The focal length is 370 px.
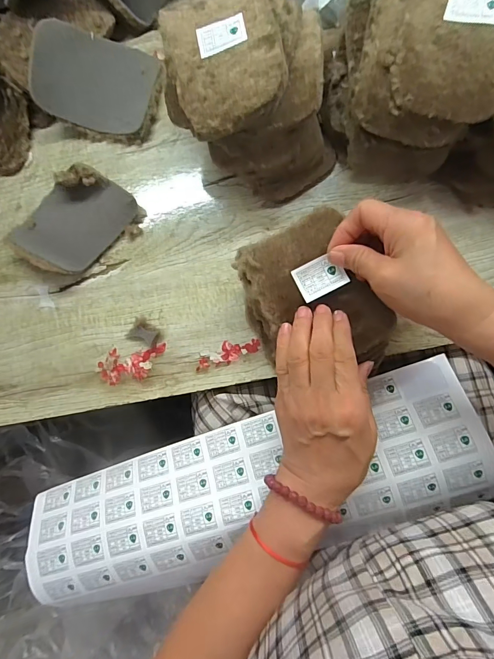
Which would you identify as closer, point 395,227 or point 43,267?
point 395,227

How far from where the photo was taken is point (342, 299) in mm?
312

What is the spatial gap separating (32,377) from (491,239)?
1.567 feet

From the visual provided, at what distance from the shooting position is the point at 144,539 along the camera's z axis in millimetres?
352

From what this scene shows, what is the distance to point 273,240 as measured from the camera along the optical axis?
1.035ft

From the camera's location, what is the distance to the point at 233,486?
34.8 centimetres

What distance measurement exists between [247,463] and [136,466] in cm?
12.1

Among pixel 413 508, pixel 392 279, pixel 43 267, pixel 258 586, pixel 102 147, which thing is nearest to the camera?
pixel 392 279

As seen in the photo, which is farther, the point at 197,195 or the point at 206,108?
the point at 197,195

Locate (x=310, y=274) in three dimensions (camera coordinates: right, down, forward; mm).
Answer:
(53, -46, 307)

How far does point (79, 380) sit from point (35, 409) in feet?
0.181

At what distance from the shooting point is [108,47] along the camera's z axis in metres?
0.387

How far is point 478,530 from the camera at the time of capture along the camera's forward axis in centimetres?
21.8

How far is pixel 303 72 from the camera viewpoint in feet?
1.026

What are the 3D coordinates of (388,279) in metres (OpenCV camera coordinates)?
(0.097, -0.035, 0.252)

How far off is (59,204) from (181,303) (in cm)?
17.4

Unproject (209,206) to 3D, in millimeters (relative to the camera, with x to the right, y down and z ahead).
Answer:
(-40, -129, 386)

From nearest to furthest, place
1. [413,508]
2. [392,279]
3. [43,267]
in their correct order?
[392,279]
[413,508]
[43,267]

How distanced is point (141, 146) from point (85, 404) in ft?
0.927

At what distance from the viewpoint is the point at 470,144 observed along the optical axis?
0.325 m

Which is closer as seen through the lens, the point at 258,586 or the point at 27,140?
the point at 258,586

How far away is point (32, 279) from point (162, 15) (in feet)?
0.923

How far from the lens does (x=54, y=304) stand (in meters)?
0.391
